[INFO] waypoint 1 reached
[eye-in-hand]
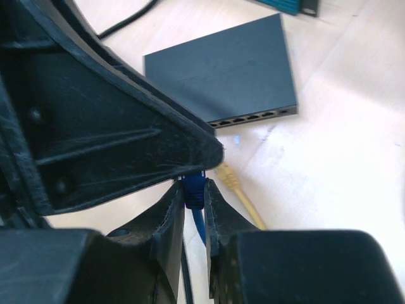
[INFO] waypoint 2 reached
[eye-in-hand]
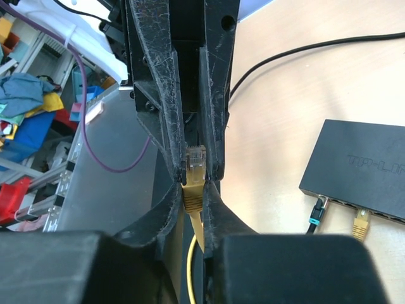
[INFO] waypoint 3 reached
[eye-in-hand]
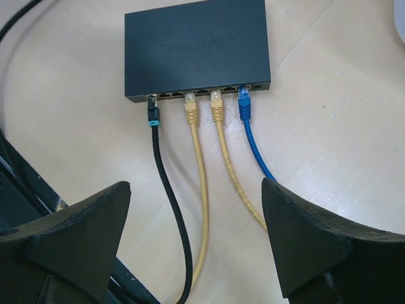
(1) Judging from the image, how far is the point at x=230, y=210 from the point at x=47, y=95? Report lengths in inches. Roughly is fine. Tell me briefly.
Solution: Around 11 inches.
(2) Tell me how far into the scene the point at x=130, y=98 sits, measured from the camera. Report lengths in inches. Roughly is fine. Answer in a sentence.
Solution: It's about 11 inches away.
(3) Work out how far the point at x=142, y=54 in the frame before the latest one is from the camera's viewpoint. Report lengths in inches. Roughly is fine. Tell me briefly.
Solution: Close to 6 inches.
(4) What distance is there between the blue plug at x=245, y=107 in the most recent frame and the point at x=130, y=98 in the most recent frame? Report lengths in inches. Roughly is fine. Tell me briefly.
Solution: Somewhere around 5 inches.
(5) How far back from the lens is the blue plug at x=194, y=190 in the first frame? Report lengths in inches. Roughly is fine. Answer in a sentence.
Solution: It's roughly 5 inches from the lens.
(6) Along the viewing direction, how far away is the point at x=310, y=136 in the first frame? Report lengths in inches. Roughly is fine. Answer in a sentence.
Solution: It's about 9 inches away.
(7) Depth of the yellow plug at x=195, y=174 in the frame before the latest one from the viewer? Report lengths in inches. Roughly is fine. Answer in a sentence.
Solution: It's 5 inches away.
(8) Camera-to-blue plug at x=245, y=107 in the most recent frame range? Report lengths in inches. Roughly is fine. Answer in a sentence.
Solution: It's 10 inches away.
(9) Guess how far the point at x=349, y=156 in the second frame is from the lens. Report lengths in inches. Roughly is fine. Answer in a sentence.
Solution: It's roughly 11 inches from the lens.
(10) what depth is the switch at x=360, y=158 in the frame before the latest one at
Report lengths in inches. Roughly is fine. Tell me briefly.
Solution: Close to 11 inches.
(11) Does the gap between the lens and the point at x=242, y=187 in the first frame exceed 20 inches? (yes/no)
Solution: no
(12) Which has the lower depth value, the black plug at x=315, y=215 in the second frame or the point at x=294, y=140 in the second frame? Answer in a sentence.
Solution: The black plug at x=315, y=215 in the second frame is in front.
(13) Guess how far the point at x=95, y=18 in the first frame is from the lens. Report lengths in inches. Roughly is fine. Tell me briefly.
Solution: Looks like 15 inches.
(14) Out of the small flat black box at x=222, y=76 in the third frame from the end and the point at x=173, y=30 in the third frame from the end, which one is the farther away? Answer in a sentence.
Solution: The point at x=173, y=30 in the third frame from the end is further.
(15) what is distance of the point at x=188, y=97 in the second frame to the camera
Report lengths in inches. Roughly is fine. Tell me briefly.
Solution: 7 inches from the camera.
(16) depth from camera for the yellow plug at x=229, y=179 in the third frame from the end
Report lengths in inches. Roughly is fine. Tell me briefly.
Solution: 10 inches, roughly.
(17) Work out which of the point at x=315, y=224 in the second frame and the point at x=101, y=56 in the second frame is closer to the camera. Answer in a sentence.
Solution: Pretty sure it's the point at x=315, y=224 in the second frame.
